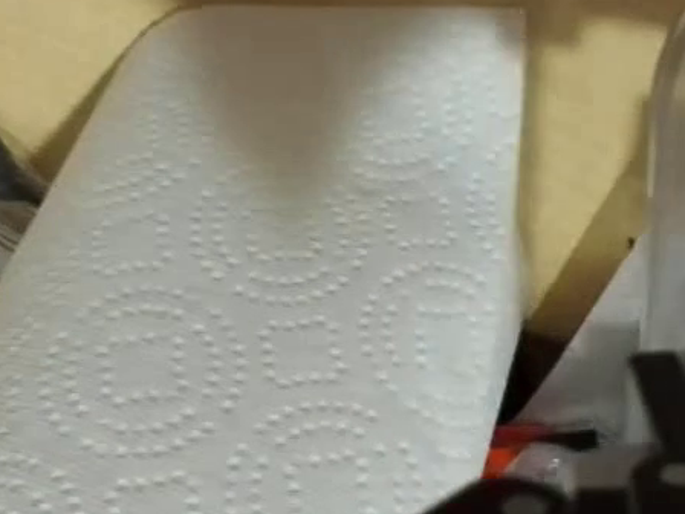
Input: Please report the distance between the lens and the towel roll seen at [205, 381]. I need it in cm. Reply in plain English.
Output: 27.4 cm from the camera.
Input: Please estimate how far the surface at [476, 276] lies from the towel roll seen at [205, 381]. I need it in cm. Reply in plain English.
Output: Approximately 8.6 cm.
Input: How much farther from the camera is the surface at [72, 213] than the surface at [83, 467] in cm? Reply in plain English.
Output: The surface at [72, 213] sits 6.2 cm further back.
Input: At what distance from the camera does the surface at [476, 276] appear in cm? Reply in plain English.
Output: 31.8 cm or so.
Input: Please report how much more distance separates the camera from the surface at [216, 14] than from the surface at [6, 348]. I need it in cm. Reply in plain English.
Output: It's 6.7 cm deeper.
Input: Estimate depth: the surface at [358, 380]. I need it in cm. Reply in plain English.
Output: It's roughly 28.1 cm from the lens.
Input: Tell me the distance from the camera to the surface at [577, 31]. I need it in cm. Reply in plain English.
Output: Estimated at 32.1 cm.
